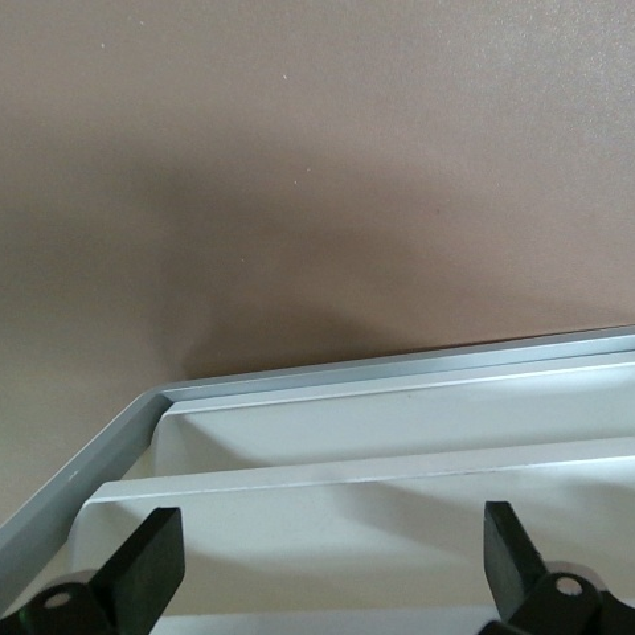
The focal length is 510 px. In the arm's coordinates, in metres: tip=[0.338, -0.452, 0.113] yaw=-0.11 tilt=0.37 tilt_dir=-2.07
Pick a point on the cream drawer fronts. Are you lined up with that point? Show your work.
Cream drawer fronts: at (418, 483)
Spot straight below the gripper: (377, 362)
Offset right in the image ≈ 0.025 m
Offset up in the image ≈ -0.007 m
Image right, in the arm's axes = (cos(yaw), sin(yaw)) = (cos(-0.11), sin(-0.11)) = (0.994, -0.110)
Image up, in the arm's axes = (-sin(yaw), cos(yaw)) = (0.110, 0.994)
Move = offset right × image right + offset up × image up = 0.025 × (0.994, -0.110) + (-0.007) × (0.110, 0.994) = (0.024, -0.010) m
Target = tip + move = (0.338, -0.452) + (0.024, -0.010) = (0.362, -0.462) m
Length of the move = √(0.024² + (-0.010)²) = 0.026 m
Lined up (within 0.02 m)? 0.026 ≥ 0.02, so no
